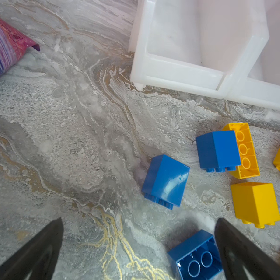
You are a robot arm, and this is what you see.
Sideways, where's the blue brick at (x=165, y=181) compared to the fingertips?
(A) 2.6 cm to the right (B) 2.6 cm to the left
A
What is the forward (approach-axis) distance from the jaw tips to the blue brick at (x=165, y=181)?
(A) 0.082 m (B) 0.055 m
B
